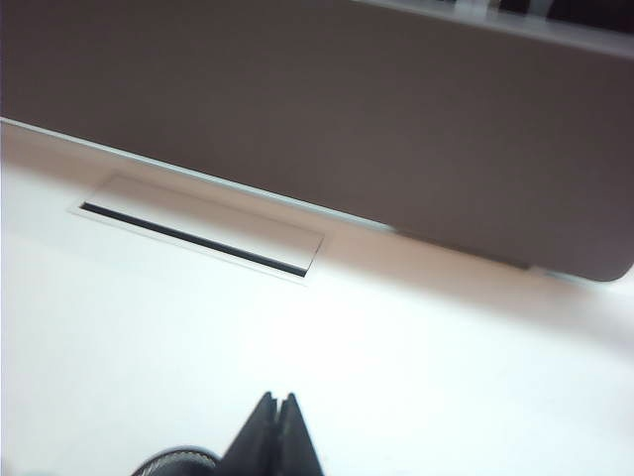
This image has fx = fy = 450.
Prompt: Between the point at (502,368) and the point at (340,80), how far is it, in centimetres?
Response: roughly 40.9 cm

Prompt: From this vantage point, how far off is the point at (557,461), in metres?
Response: That's 0.482 m.

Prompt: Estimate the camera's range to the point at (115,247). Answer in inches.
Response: Maybe 25.9 in.

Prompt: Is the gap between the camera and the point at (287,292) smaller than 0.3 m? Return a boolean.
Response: false

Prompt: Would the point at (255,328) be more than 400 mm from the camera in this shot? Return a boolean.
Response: true

